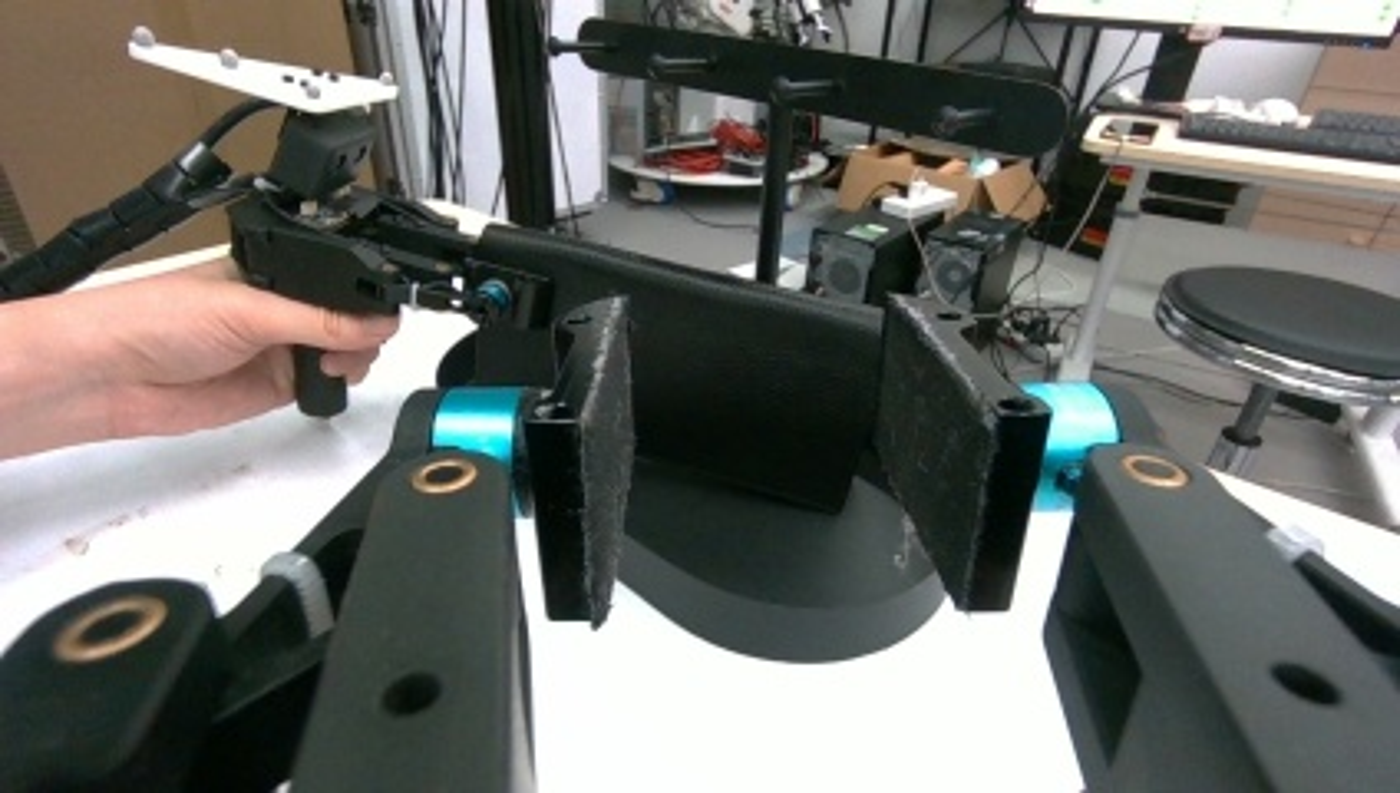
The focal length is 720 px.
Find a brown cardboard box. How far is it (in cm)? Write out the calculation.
Position in the image: (883, 166)
Opposite edges: (845, 172), (1039, 183)
Span in the image = sqrt((1039 - 845)^2 + (183 - 172)^2) = 194 px
True span ≈ 68.6 cm
Distance from the camera = focal length * true span / span in the image = 720 * 68.6 / 194 = 254.6 cm
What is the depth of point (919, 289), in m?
1.752
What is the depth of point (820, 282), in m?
1.681
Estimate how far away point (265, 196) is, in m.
0.298
